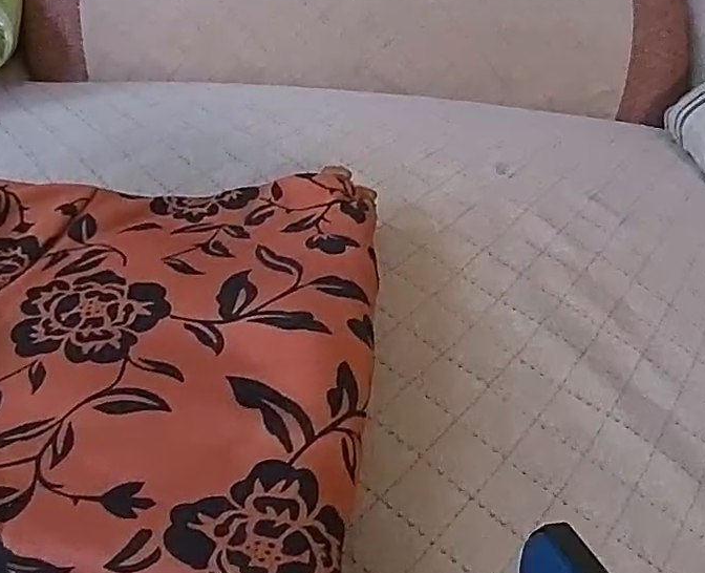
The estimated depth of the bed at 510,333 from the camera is 387 millimeters.
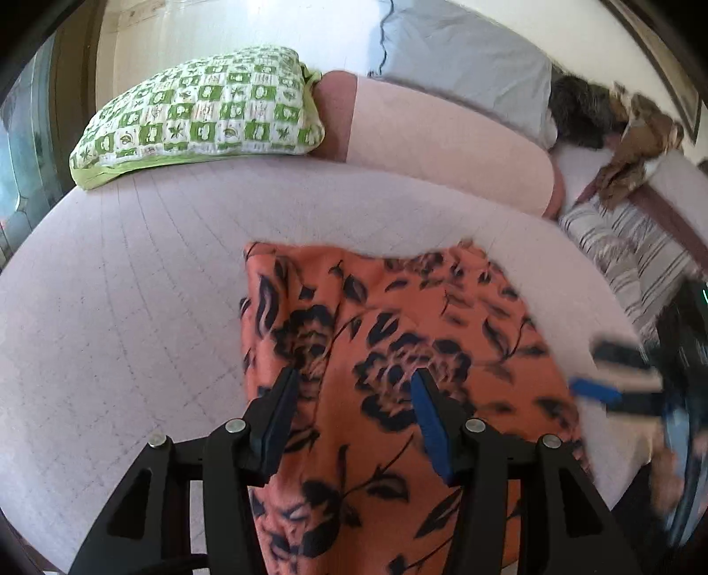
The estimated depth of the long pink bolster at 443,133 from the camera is 553 millimeters.
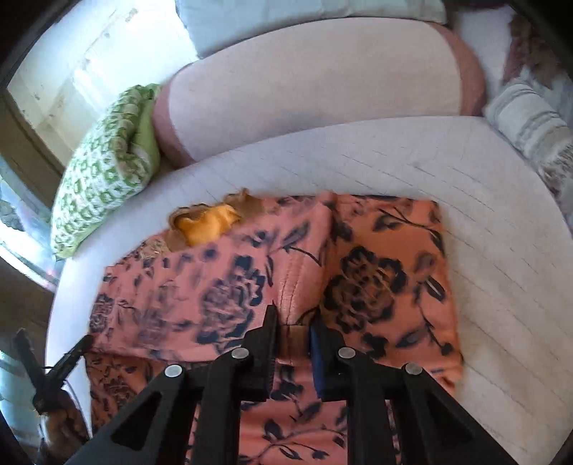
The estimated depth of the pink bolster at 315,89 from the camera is 324 millimeters.
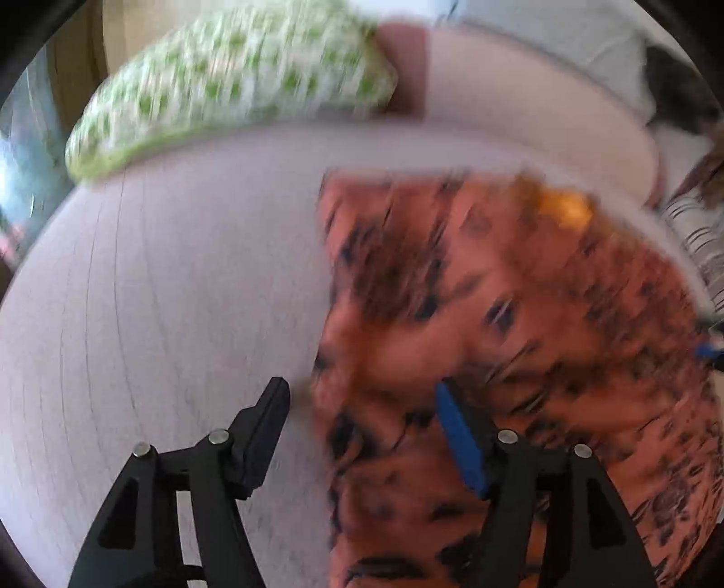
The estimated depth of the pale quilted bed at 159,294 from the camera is 144 millimeters.
